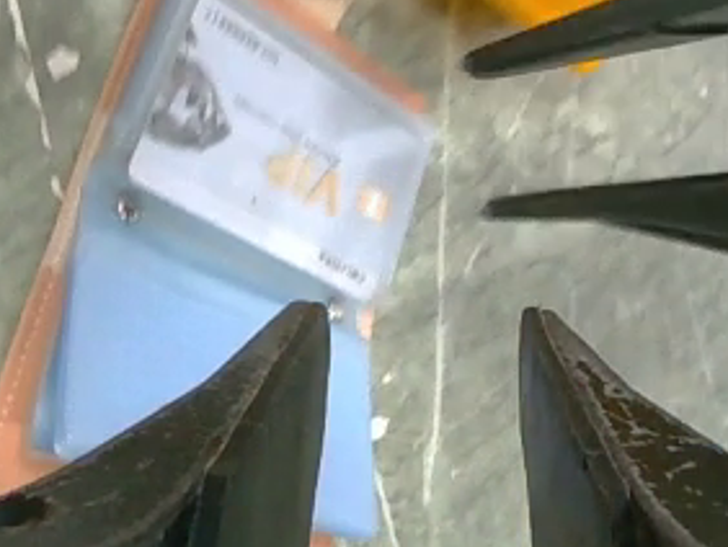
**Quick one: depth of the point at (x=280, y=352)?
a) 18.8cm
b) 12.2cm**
b

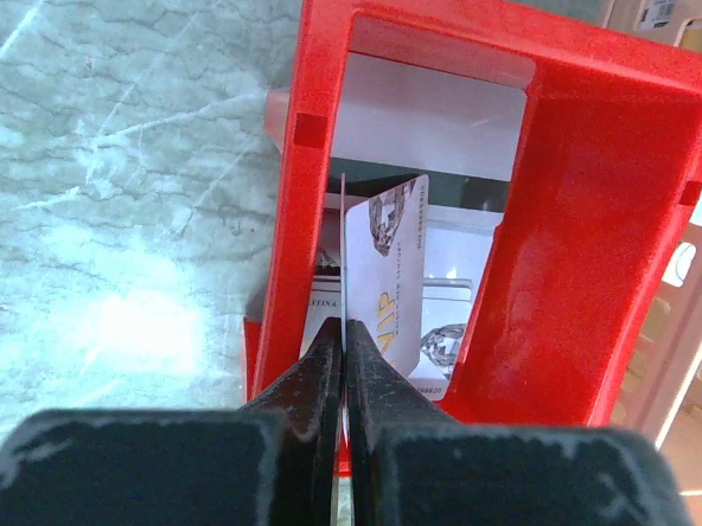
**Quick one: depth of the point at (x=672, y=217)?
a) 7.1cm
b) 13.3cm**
b

